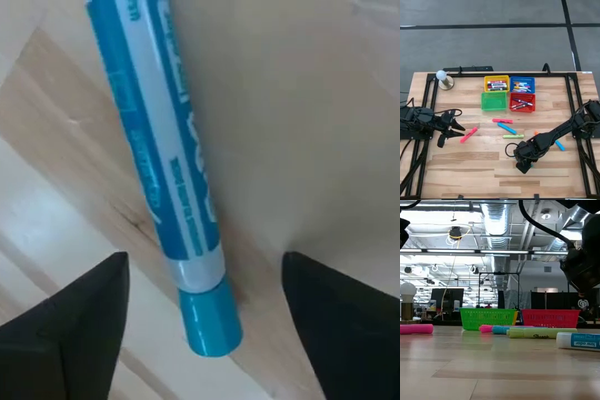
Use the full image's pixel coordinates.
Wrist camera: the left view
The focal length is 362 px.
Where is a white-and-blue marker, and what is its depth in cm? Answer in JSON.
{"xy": [163, 167], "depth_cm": 7.9}
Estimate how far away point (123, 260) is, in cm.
9.8
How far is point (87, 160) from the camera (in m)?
0.091
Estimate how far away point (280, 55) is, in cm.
6.9
